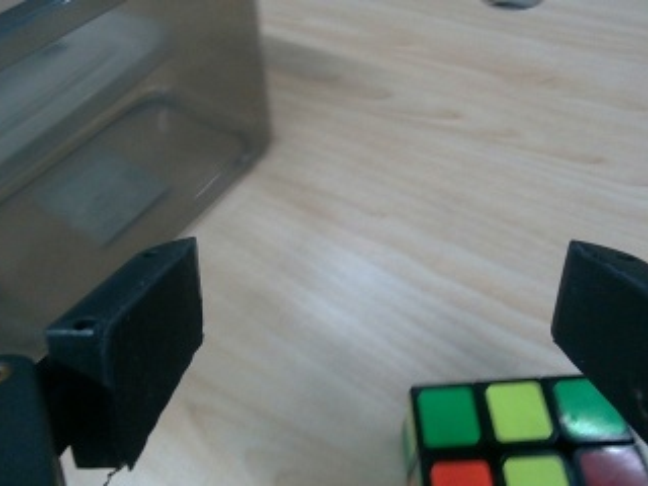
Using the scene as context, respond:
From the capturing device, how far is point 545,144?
0.252m

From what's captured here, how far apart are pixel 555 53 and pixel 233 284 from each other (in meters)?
0.273

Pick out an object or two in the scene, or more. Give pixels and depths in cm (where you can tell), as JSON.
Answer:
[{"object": "box", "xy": [77, 152]}, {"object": "cube", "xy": [513, 426], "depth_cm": 11.4}]

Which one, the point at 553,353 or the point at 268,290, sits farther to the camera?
the point at 268,290

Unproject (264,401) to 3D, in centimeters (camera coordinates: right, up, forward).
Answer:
(-2.4, -6.5, 18.1)

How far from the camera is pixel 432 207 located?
0.233 meters

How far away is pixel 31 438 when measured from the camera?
0.049 m

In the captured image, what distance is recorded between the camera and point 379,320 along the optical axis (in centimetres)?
19.8

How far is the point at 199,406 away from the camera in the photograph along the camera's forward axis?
0.600ft

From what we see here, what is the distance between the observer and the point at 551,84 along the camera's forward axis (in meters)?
0.285

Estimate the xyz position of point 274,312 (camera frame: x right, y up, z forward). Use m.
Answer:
(-0.023, -0.032, 0.205)

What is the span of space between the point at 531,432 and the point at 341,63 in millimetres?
279

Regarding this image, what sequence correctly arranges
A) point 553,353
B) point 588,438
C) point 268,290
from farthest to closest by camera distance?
1. point 268,290
2. point 553,353
3. point 588,438

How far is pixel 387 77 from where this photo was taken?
1.004ft

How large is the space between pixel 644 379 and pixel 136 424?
0.079m

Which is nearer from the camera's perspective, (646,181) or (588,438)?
(588,438)

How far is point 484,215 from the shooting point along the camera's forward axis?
0.227m

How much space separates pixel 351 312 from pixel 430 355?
3.9 centimetres
